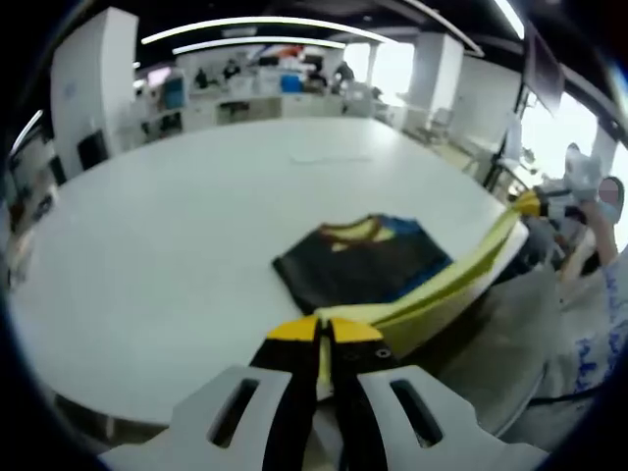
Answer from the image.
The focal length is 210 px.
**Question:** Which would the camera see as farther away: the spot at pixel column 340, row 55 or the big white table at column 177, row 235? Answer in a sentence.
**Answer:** My answer is the spot at pixel column 340, row 55.

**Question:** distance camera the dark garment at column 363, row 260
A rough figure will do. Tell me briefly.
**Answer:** Looks like 36 centimeters.

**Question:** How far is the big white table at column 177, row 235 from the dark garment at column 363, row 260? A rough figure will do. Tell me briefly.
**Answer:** ~37 centimeters

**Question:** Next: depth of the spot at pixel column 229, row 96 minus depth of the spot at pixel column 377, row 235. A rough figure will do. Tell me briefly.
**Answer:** Around 140 centimeters deeper.

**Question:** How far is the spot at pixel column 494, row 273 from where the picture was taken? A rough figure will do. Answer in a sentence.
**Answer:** It's roughly 36 centimeters from the lens.

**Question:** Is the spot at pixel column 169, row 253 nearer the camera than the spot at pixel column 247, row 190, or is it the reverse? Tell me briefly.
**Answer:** Looks like the spot at pixel column 169, row 253.

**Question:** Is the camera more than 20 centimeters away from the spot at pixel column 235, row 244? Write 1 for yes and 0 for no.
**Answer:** 1

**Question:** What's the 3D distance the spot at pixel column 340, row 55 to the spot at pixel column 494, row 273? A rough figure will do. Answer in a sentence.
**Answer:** I get 576 centimeters.

